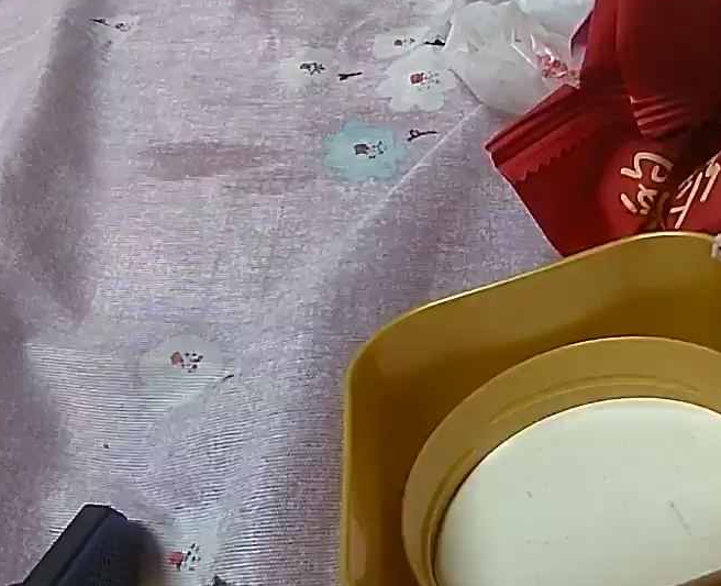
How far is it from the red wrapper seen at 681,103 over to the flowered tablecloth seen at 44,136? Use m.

0.165 m

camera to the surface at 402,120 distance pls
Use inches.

6.9 in

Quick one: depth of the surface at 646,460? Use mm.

86 mm

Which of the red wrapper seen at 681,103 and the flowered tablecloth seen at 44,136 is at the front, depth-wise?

the red wrapper

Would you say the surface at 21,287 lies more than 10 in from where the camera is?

no

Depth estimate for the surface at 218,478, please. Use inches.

4.7 in

